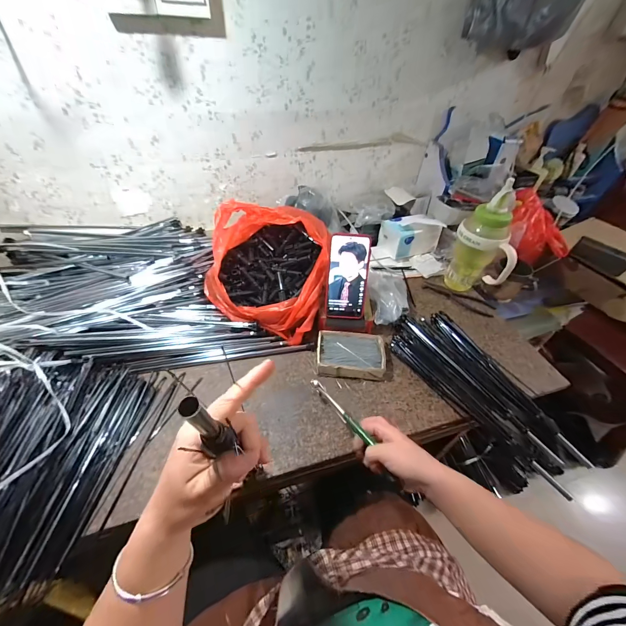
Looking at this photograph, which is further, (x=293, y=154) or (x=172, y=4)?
(x=293, y=154)

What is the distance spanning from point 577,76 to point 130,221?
53.94 inches

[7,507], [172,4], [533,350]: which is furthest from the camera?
[533,350]

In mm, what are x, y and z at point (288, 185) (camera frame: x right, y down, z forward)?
(-69, -359, 802)

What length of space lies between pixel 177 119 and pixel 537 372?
36.85 inches

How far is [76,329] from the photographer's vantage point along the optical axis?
1.751 feet

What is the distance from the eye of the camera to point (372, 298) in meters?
0.619

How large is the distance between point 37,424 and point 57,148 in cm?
55.4

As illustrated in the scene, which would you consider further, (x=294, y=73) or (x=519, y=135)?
(x=519, y=135)

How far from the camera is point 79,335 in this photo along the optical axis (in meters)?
0.532

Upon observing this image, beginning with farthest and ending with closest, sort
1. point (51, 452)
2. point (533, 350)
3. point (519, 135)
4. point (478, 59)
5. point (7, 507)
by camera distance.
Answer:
point (519, 135) > point (478, 59) > point (533, 350) > point (51, 452) > point (7, 507)

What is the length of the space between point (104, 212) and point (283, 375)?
617 mm

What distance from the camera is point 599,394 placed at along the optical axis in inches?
46.22

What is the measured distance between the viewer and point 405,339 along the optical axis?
61.2cm

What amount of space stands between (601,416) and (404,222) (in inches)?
50.26

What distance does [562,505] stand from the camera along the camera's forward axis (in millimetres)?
1450

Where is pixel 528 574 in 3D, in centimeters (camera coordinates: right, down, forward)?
(23.0, 27.9, 30.5)

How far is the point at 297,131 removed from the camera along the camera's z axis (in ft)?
2.326

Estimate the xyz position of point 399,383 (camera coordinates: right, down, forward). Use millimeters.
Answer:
(166, 136, 549)

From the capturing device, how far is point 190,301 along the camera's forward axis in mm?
643

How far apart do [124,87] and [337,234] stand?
1.682 feet

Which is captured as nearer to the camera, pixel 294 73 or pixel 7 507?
pixel 7 507

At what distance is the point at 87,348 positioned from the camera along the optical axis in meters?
0.526
